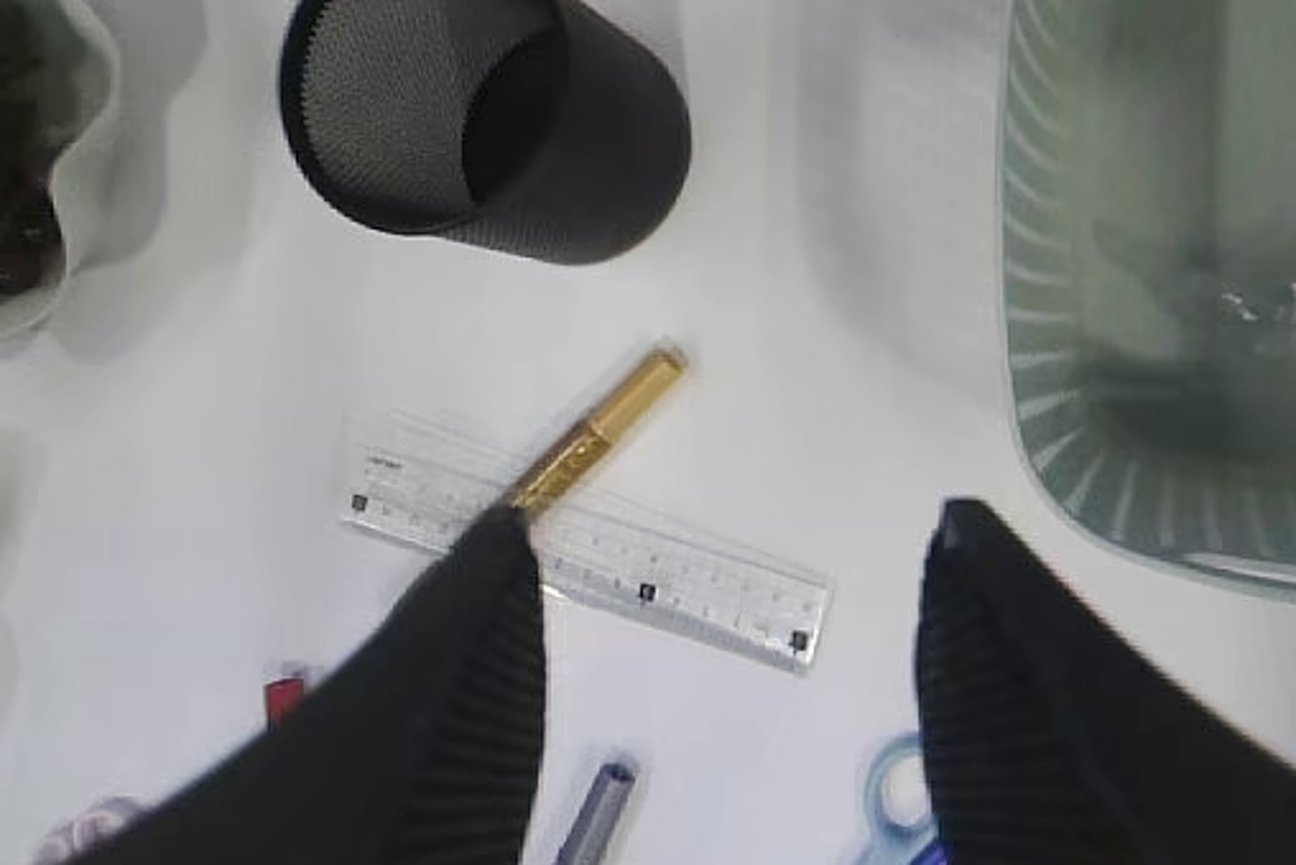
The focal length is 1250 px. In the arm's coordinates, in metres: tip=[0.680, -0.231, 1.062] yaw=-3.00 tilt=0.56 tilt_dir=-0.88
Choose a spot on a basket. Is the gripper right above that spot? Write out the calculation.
Basket: at (1052, 200)
Where the gripper would land: (979, 395)
Gap right in the image ≈ 0.023 m
Gap up in the image ≈ 0.055 m
Image right, in the arm's axes = (cos(yaw), sin(yaw)) = (cos(-3.00), sin(-3.00)) = (-0.990, -0.141)
Image up, in the arm's axes = (-sin(yaw), cos(yaw)) = (0.141, -0.990)
Move = gap right · image right + gap up · image up = 0.023 · (-0.990, -0.141) + 0.055 · (0.141, -0.990) = (-0.015, -0.058) m
Goal = tip + move = (0.680, -0.231) + (-0.015, -0.058) = (0.665, -0.289) m
Length of the move = √((-0.015)² + (-0.058)²) = 0.060 m
Lined up (within 0.02 m)? 0.060 ≥ 0.02, so no
